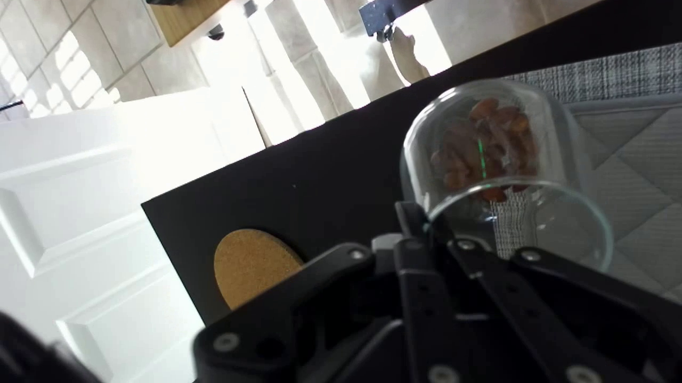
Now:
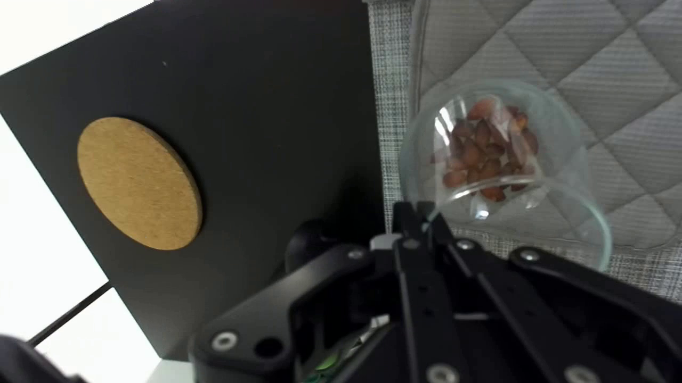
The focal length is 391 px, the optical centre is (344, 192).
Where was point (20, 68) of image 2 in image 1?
[173, 193]
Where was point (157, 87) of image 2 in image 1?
[286, 204]
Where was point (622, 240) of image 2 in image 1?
out of view
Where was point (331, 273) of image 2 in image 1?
on the gripper
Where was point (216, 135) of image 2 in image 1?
[337, 242]
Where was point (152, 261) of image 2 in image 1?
hidden
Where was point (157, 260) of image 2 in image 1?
hidden
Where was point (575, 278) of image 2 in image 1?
on the gripper
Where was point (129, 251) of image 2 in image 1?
hidden
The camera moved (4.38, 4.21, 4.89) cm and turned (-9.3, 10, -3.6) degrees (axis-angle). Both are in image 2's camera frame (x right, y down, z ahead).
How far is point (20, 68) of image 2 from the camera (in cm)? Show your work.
Same point in image 1: (173, 193)
Lens distortion: small
Corrected for the turn = (173, 193) rotated by (9.3, -10, 3.6) degrees = (83, 111)
Shift in x = 83 - 20 = 63 px
Pixels from centre = 83 - 344 = -261 px
Depth = (focal length × move right - pixels from centre × move ahead) / shift = (391 × 4.38 - (-261) × 4.89) / 63 = (1712.58 - (-1276.29)) / 63 = 2988.87 / 63 = 47.4 cm
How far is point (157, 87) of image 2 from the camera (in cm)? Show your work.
Same point in image 1: (286, 204)
Lens distortion: small
Corrected for the turn = (286, 204) rotated by (9.3, -10, 3.6) degrees = (214, 133)
Shift in x = 214 - 157 = 57 px
Pixels from centre = 214 - 344 = -130 px
Depth = (focal length × move right - pixels from centre × move ahead) / shift = (391 × 4.38 - (-130) × 4.89) / 57 = (1712.58 - (-635.7)) / 57 = 2348.28 / 57 = 41.2 cm
